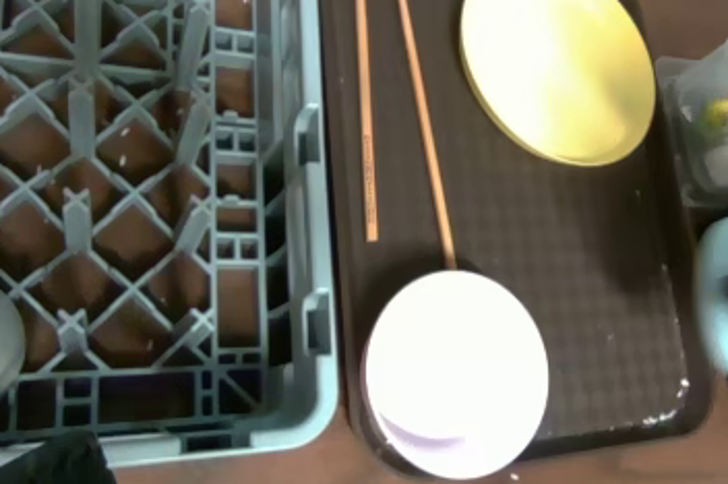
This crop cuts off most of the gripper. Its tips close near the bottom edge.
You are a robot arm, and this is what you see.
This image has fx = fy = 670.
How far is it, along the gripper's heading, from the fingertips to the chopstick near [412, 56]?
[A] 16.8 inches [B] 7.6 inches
[A] 16.8 inches

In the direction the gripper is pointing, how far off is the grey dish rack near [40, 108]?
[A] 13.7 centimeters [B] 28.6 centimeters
[B] 28.6 centimeters

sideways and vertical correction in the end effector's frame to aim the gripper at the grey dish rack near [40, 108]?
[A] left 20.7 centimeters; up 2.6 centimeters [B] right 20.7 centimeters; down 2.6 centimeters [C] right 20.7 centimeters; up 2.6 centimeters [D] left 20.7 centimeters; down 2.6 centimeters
[D] left 20.7 centimeters; down 2.6 centimeters

